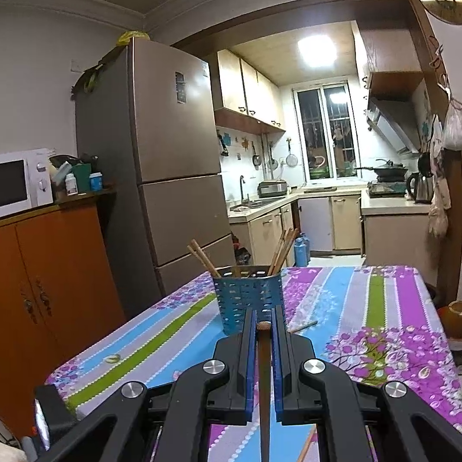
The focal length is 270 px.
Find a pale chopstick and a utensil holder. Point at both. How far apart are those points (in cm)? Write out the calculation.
Pale chopstick: at (307, 444), depth: about 26.9 cm
Utensil holder: at (242, 288), depth: about 52.8 cm
Gap in the image plane: about 19.6 cm
Depth gap = 52.8 - 26.9 = 25.9 cm
Total distance = sqrt(gap in the image plane^2 + depth gap^2) = sqrt(19.6^2 + 25.9^2) = 32.5 cm
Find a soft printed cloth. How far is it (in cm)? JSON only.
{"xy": [379, 329], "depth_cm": 49.5}
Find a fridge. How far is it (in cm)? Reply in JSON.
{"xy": [146, 118], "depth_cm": 96.0}
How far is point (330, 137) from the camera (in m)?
3.399
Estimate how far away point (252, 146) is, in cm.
331.8
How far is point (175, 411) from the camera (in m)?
0.058
